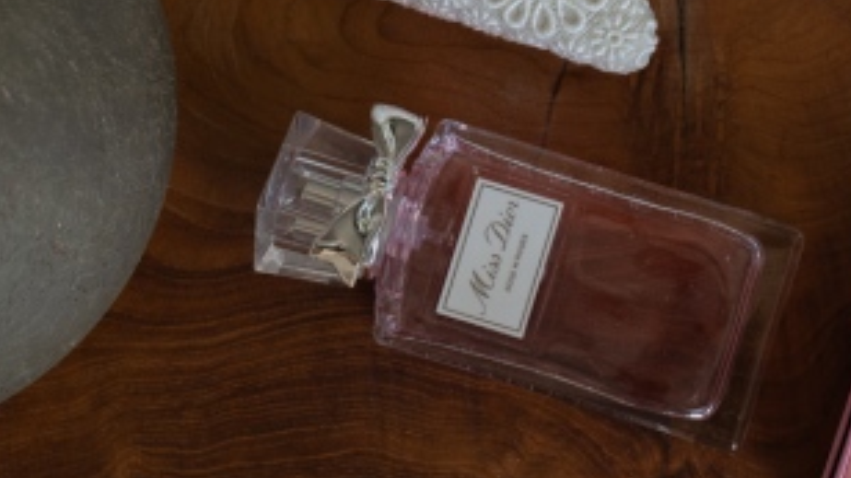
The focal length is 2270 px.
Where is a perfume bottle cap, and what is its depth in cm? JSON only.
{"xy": [332, 197], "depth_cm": 51.4}
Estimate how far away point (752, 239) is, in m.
0.531
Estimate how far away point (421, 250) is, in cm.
52.9
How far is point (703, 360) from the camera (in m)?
0.532
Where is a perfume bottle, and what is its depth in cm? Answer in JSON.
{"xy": [537, 266], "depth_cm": 52.9}
